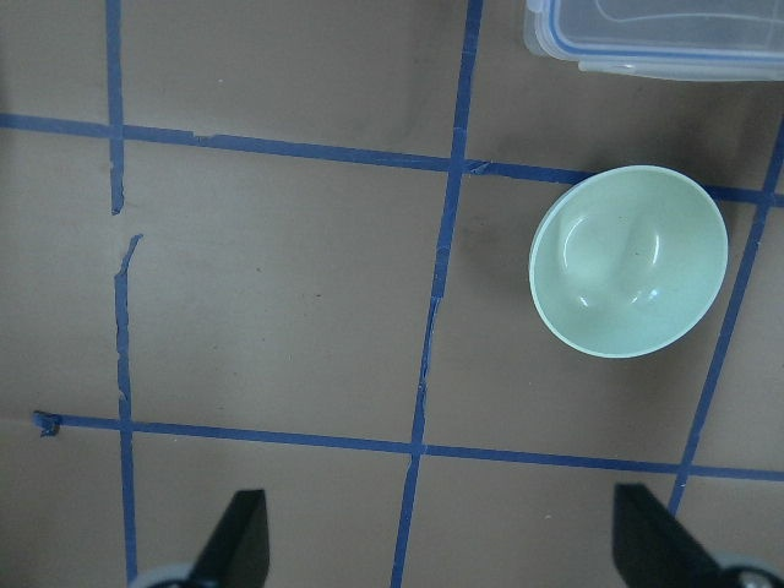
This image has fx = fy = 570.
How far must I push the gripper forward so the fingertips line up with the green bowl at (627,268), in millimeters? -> The green bowl at (627,268) is 286 mm ahead.
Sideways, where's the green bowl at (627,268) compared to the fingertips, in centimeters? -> Looks like 16.7 cm to the right.
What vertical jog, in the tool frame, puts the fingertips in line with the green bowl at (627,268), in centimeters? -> Go 4.6 cm up.
